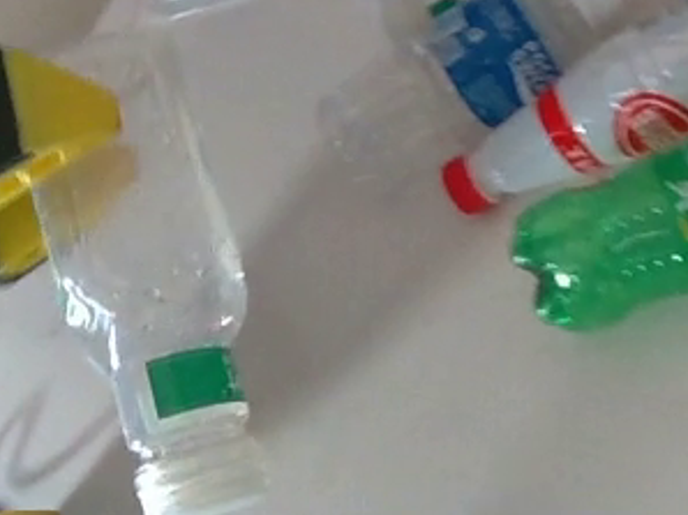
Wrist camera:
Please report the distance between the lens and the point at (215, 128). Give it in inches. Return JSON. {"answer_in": 24.1}
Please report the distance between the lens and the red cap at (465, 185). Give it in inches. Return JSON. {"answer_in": 17.6}
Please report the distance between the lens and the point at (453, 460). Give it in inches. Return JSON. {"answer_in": 16.7}
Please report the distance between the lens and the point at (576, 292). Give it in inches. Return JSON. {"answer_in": 14.6}
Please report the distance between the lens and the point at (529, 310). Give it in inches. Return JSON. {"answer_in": 16.9}
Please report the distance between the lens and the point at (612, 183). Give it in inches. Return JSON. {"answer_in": 14.5}
